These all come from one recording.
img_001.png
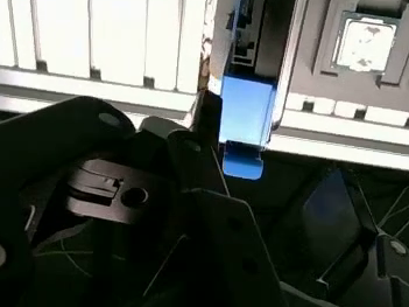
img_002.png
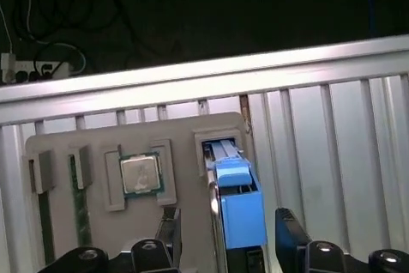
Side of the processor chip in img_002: left.
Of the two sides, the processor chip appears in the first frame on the right.
